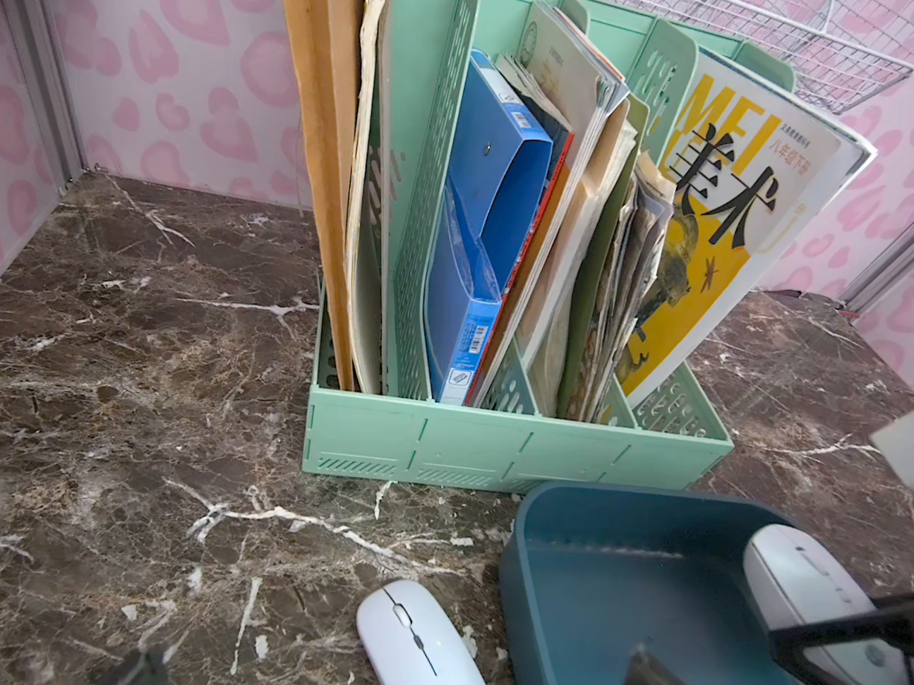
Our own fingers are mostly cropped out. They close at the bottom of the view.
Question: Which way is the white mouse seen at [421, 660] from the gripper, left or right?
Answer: For the white mouse seen at [421, 660], it's right.

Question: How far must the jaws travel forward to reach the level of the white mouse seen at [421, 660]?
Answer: Approximately 127 mm.

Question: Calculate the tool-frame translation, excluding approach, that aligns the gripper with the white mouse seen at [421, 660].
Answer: It's 19 mm to the right and 166 mm down in the gripper's frame.

